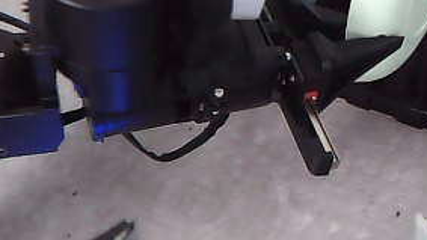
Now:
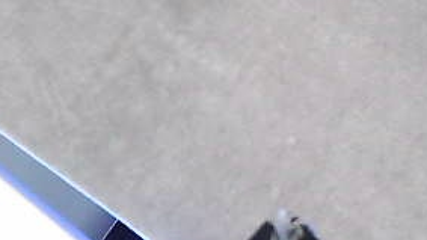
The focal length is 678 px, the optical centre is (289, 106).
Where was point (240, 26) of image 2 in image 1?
out of view
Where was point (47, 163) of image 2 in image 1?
out of view
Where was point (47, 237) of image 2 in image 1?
out of view
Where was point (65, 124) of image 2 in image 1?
out of view
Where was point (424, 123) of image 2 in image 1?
out of view
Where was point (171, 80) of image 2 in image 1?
out of view
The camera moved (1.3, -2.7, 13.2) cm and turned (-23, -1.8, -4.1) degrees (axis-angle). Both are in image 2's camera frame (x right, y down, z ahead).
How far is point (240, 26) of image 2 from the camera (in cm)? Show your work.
In image 1: out of view, so can't triangulate
Estimated depth ≈ 43.2 cm
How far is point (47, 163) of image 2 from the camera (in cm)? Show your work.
In image 1: out of view, so can't triangulate
Estimated depth ≈ 44.0 cm
